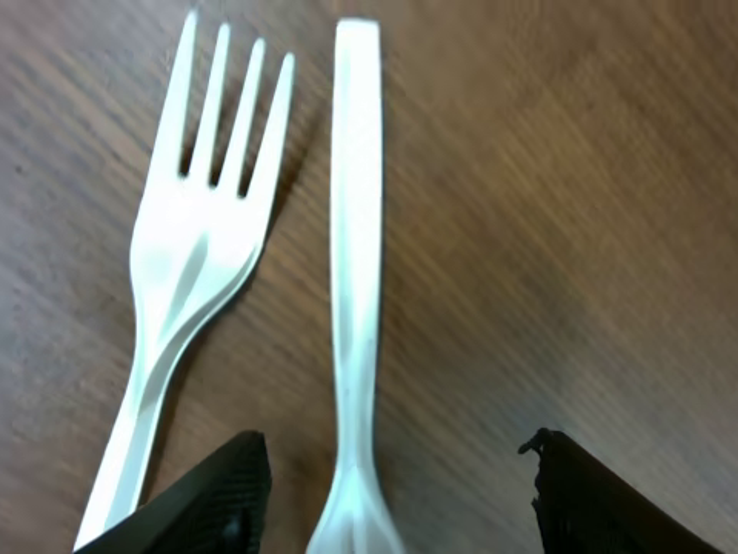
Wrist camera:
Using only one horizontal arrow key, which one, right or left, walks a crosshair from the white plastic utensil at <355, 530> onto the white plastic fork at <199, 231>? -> Left
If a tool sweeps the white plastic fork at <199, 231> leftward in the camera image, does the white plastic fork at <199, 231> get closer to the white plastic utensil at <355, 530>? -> No
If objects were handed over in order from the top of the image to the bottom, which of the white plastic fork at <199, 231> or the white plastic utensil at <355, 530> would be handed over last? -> The white plastic utensil
